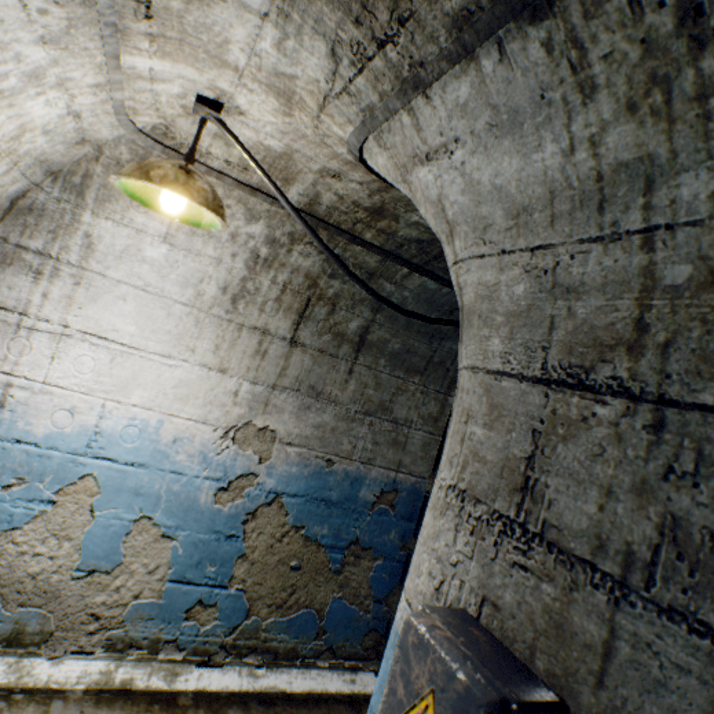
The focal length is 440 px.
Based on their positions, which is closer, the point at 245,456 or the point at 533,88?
the point at 533,88

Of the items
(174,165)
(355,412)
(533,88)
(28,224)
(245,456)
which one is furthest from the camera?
(355,412)

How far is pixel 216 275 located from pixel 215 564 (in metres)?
1.85

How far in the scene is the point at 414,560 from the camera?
1.32 metres

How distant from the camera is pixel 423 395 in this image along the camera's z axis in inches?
136

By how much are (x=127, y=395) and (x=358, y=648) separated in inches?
98.9

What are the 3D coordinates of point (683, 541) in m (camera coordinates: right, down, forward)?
(0.52, 0.29, 0.76)

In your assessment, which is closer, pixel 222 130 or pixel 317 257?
pixel 222 130

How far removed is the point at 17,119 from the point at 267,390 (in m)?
1.90

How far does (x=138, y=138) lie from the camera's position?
2.04 meters

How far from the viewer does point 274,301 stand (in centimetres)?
283

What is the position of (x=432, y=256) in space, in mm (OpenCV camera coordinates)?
(460, -628, 2727)

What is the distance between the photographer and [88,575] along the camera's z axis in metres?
2.55

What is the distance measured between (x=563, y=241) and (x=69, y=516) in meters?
2.82

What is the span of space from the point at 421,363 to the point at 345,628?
201 centimetres

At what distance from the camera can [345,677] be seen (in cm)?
333

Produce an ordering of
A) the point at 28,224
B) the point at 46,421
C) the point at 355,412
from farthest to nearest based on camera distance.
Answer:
the point at 355,412 > the point at 46,421 > the point at 28,224

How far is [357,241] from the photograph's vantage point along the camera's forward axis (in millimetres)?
2629

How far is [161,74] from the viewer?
1599 millimetres

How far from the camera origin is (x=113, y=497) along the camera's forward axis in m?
2.56

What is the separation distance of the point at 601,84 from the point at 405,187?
2.47ft

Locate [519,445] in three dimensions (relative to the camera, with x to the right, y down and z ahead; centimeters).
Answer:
(38, 21, 108)
